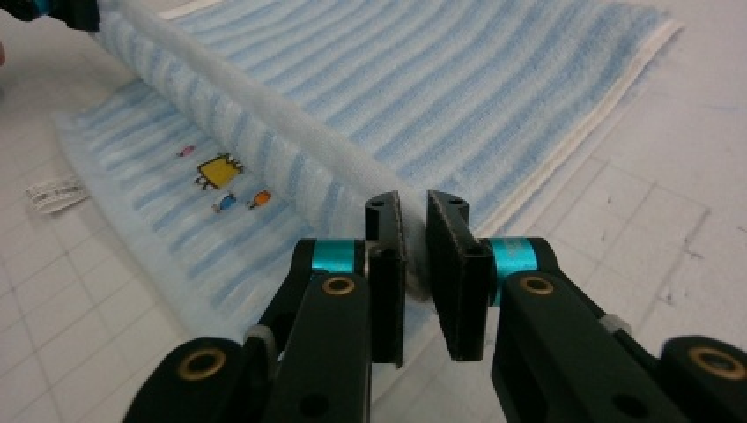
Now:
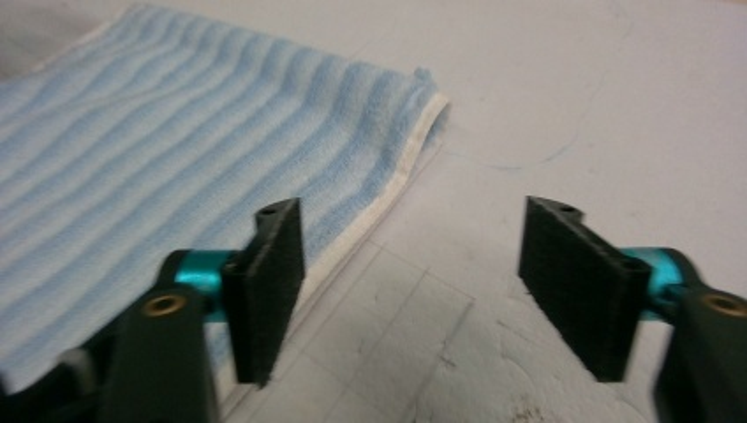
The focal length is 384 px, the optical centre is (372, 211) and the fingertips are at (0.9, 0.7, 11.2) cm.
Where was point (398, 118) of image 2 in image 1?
[625, 41]
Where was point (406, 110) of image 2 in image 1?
[634, 33]
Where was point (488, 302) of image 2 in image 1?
[725, 211]
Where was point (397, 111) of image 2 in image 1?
[624, 35]
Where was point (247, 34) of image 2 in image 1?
out of view
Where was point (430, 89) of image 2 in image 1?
[662, 16]
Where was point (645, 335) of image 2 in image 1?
out of view
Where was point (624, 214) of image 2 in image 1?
out of view
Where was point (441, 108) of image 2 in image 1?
[671, 33]
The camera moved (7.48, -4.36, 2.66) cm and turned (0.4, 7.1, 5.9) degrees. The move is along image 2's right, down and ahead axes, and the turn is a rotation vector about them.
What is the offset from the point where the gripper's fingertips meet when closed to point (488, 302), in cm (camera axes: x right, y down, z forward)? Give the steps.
Match in image 1: (725, 211)
Lens distortion: small
Without the rotation = (725, 211) rotated by (-0.4, -7.1, -5.9) degrees = (644, 183)
Shift in x = 644 - 488 = 156 px
Pixels from centre = 644 - 372 = 272 px
Depth = (focal length × move right - pixels from centre × move ahead) / shift = (384 × 7.48 - 272 × 2.66) / 156 = (2872.32 - 723.52) / 156 = 2148.8 / 156 = 13.8 cm
Right of the camera = (x - centre x) × depth / focal length = (488 - 372) × 13.8 / 384 = 4.2 cm
Down from the camera = (y - centre y) × depth / focal length = (302 - 211) × 13.8 / 384 = 3.3 cm
From the fingertips = (right, down, depth) - fingertips = (4.2, 3.3, 13.8) - (0.9, 0.7, 11.2) = (3.3, 2.6, 2.6) cm
Between the fingers? no
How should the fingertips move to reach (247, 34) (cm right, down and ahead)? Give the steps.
Match in image 1: out of view, so can't triangulate
Depth ≈ 22.8 cm
Right of the camera = (x - centre x) × depth / focal length = (247 - 372) × 22.8 / 384 = -7.4 cm
Down from the camera = (y - centre y) × depth / focal length = (34 - 211) × 22.8 / 384 = -10.5 cm
From the fingertips = (right, down, depth) - fingertips = (-7.4, -10.5, 22.8) - (0.9, 0.7, 11.2) = (-8.3, -11.2, 11.6) cm
Between the fingers? no
